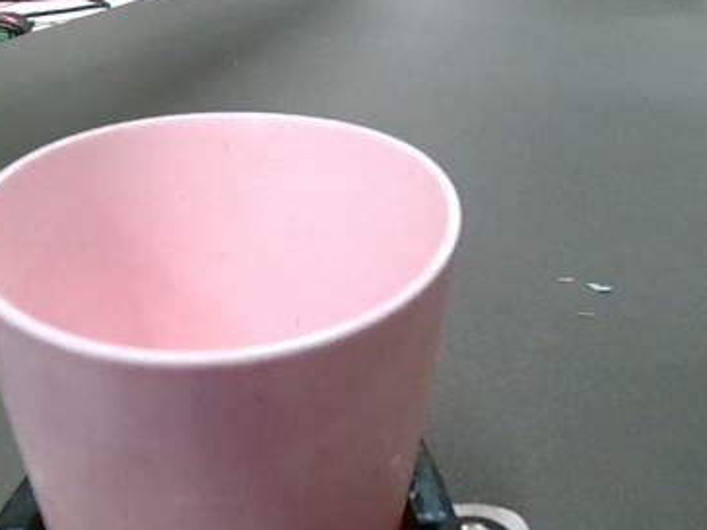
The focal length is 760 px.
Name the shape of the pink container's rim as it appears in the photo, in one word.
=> Oval
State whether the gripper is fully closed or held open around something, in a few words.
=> Open, around the pink cup
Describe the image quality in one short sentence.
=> The image is slightly soft and grainy.
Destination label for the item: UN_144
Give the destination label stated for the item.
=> UN_144
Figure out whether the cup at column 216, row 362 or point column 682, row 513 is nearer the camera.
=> the cup at column 216, row 362
